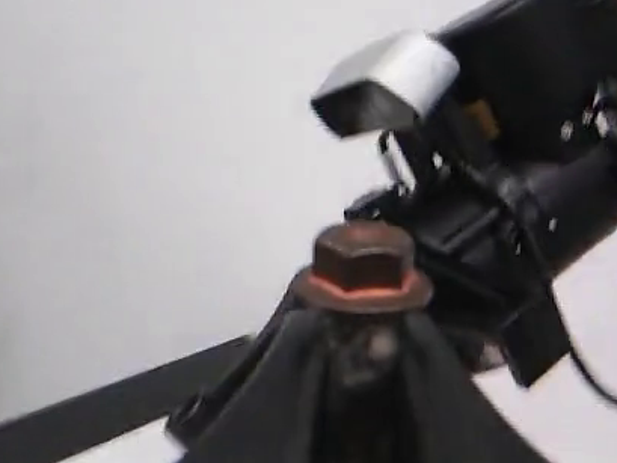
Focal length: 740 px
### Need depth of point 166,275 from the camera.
1.015 m

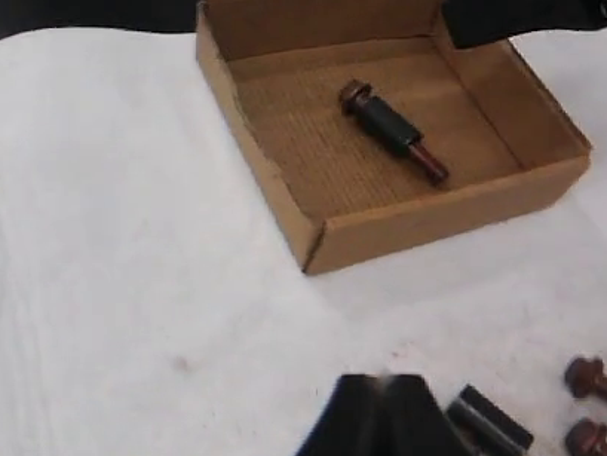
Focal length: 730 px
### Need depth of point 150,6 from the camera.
0.419 m

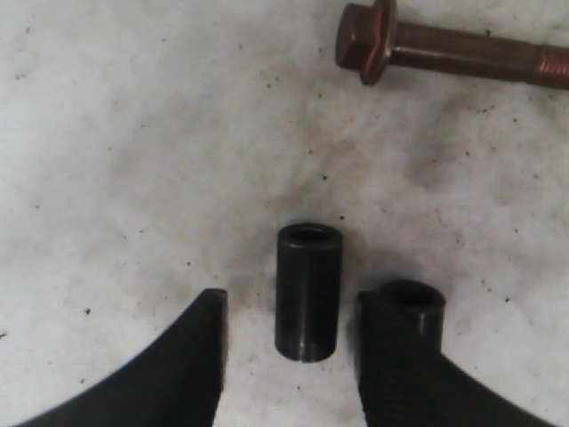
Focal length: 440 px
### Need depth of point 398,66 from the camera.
0.103 m

